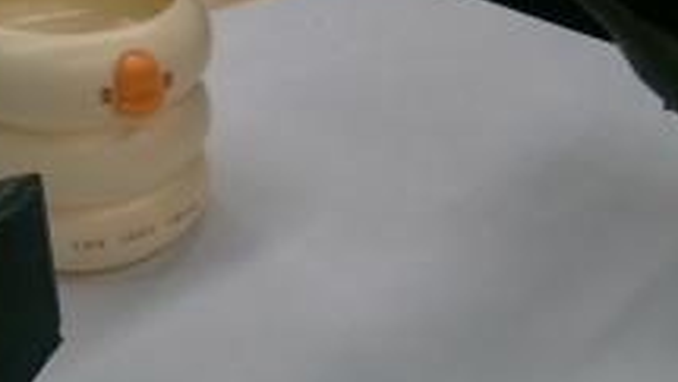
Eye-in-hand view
The distance from the camera to pixel column 263, row 288 comes out to 28 cm.
The distance from the camera to pixel column 228, row 298 comes out to 27 cm.
Looking through the camera, pixel column 430, row 48 is about 49 cm away.
distance from pixel column 572, row 241 to pixel column 676, row 64 is roughly 11 cm
The distance separating pixel column 228, row 298 and pixel column 67, row 266 is roughly 6 cm.
The Euclidean distance from pixel column 263, row 288 to pixel column 420, row 131 measures 16 cm.
From the camera's viewpoint, the closer of pixel column 420, row 131 and pixel column 572, row 241 is pixel column 572, row 241.
